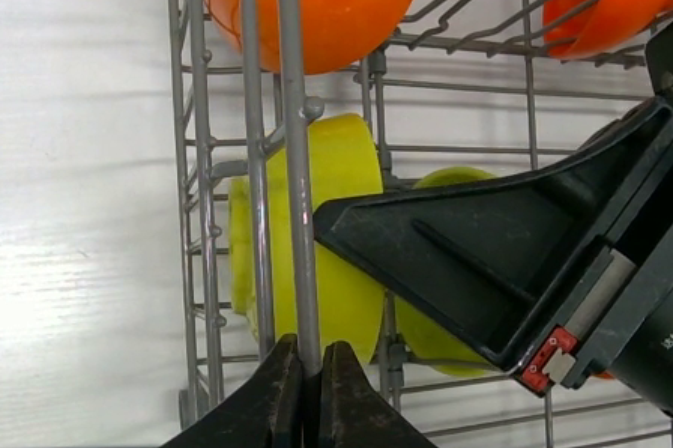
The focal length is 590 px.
Prompt: Looking at the image, is the rack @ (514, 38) situated on the gripper's left or right?
Response: Right

Prompt: How much distance separates the camera from the rack?
Response: About 14.7 inches

